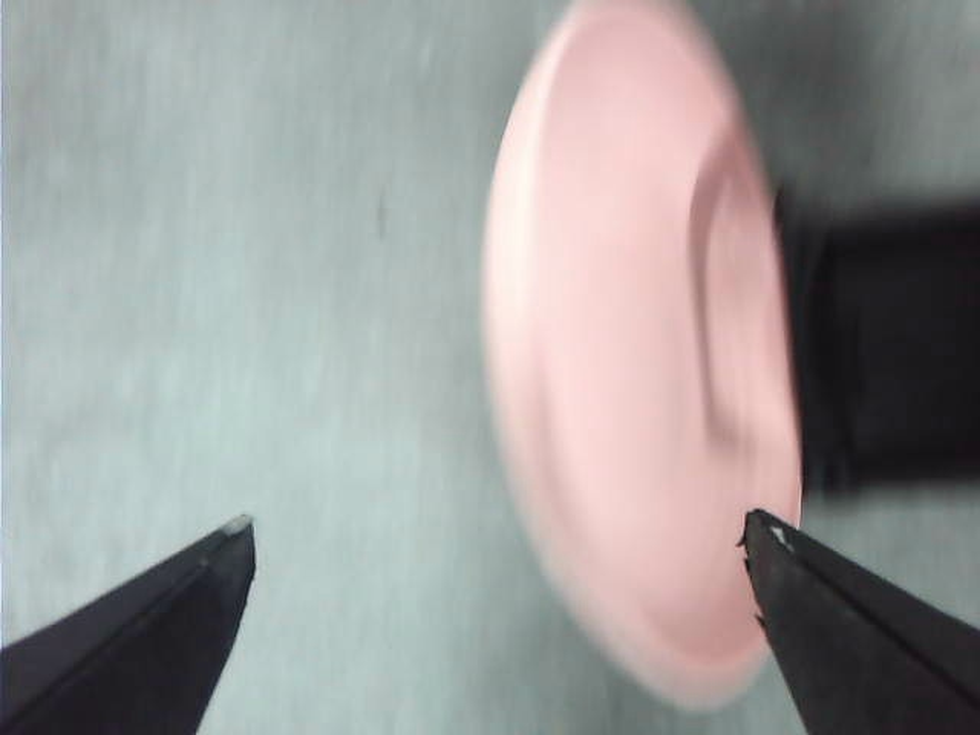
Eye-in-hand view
<question>Say how far the tool tip is from the pink plate at <637, 383>. A rough figure will do. Answer in a sentence.</question>
<answer>It measures 5 inches.</answer>
